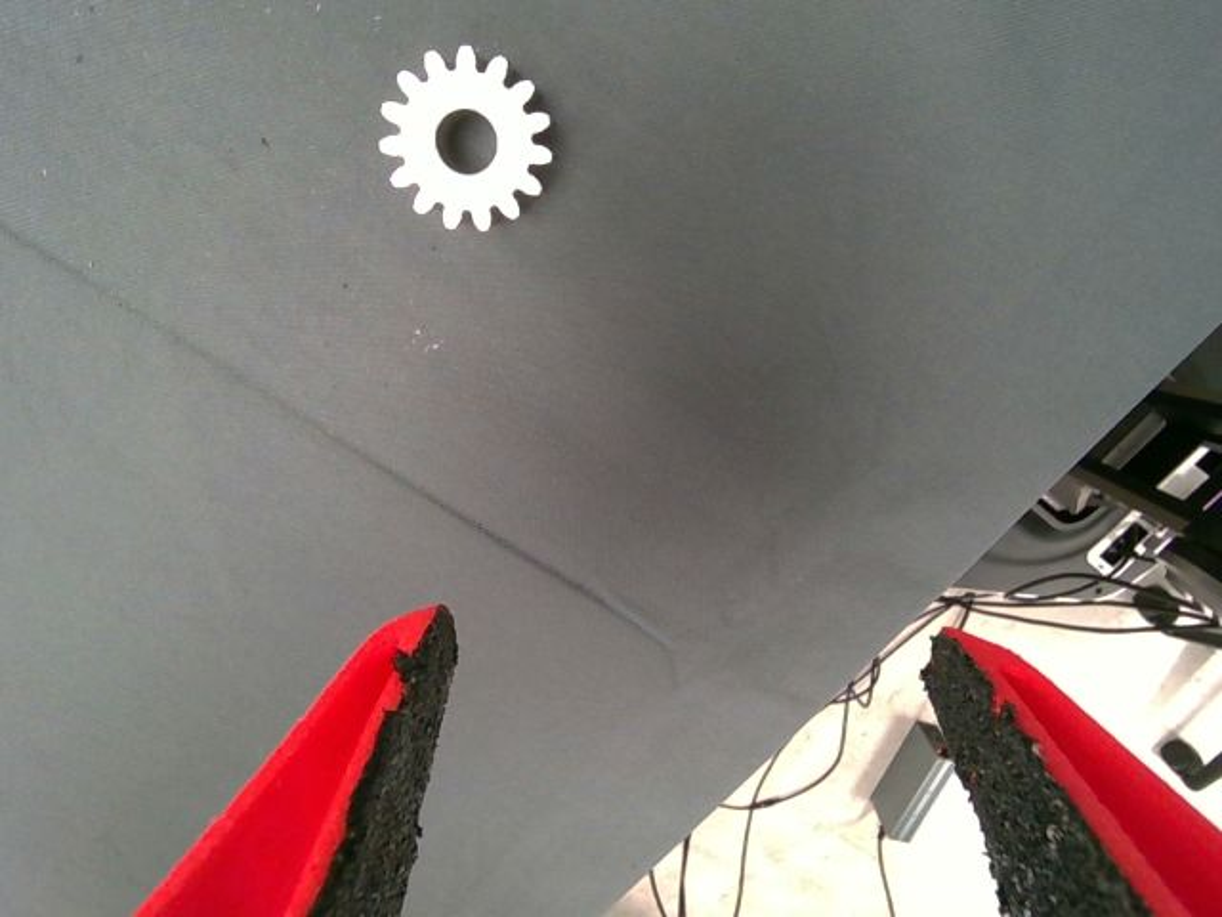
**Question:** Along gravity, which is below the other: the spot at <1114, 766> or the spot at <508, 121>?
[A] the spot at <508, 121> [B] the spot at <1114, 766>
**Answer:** A

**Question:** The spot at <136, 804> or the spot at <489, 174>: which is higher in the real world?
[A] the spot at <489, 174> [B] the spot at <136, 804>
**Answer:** A

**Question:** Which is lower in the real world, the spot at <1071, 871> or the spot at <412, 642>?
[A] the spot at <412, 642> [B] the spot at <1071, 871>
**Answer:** A

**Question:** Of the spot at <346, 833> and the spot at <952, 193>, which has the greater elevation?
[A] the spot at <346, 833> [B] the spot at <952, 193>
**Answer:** A

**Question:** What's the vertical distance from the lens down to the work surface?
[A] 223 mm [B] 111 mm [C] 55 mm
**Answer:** A

